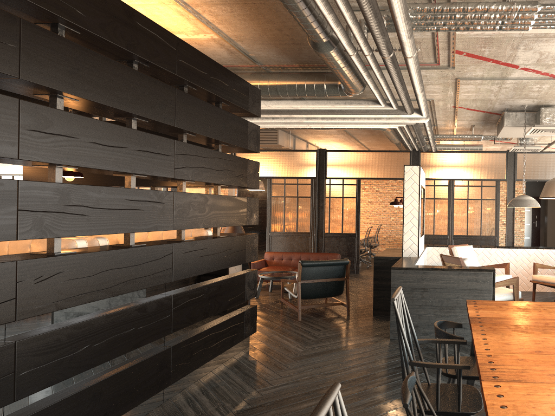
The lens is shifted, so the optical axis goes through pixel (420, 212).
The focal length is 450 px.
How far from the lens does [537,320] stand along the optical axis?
2824mm

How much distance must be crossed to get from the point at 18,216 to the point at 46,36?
0.92m

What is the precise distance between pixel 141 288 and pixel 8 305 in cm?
92

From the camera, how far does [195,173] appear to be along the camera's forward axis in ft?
12.0

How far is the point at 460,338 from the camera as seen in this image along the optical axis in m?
2.75

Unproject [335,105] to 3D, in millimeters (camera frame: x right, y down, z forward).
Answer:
(-1032, -1293, 5434)

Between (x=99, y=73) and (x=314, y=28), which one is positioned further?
(x=314, y=28)

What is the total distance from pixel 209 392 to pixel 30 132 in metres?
2.30

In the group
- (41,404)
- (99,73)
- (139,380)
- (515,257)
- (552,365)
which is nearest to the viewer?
(552,365)

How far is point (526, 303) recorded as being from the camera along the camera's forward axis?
336 cm

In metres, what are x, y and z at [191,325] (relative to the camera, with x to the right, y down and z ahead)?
(-1.89, 0.93, 3.72)

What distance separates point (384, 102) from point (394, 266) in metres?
1.91

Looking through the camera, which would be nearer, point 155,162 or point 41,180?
point 155,162

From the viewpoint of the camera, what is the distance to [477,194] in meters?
10.3

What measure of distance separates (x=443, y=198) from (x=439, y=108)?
137 inches

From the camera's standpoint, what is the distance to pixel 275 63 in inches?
198

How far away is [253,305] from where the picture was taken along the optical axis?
483cm

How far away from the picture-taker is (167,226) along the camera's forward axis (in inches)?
129

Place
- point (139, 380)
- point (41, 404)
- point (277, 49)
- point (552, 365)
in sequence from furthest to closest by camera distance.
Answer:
point (277, 49)
point (139, 380)
point (41, 404)
point (552, 365)

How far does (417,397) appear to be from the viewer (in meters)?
2.09

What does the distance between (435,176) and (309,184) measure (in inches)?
124

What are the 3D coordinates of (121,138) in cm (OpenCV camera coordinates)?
(-187, -46, 281)

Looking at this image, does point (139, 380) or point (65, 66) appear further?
point (139, 380)
